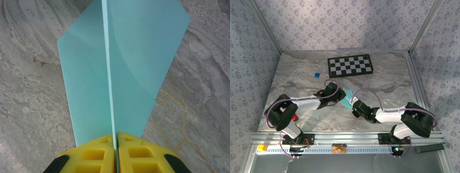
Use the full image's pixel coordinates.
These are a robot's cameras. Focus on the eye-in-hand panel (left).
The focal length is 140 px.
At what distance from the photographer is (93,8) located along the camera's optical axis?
0.454ft

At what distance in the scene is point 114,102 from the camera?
10.8 cm

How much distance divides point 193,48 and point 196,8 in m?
0.054

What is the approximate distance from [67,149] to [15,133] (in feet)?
0.126

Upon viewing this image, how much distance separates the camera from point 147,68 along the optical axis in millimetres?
121

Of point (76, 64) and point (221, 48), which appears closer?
point (76, 64)

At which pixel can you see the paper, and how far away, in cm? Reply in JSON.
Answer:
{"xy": [136, 54], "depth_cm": 11.8}

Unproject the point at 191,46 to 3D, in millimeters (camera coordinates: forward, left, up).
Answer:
(141, -77, 40)

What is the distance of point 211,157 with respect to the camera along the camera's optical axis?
0.365 ft

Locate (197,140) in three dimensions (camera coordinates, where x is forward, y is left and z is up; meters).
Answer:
(0.114, -0.067, -0.044)

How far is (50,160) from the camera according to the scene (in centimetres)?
9.6

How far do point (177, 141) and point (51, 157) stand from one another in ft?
0.312

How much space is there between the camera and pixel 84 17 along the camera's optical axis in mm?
134

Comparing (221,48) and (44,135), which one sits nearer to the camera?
(44,135)

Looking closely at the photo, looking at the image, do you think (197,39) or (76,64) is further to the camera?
(197,39)

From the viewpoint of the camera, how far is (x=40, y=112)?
0.105 m

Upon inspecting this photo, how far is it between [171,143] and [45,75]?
0.115 m

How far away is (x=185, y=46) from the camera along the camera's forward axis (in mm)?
140
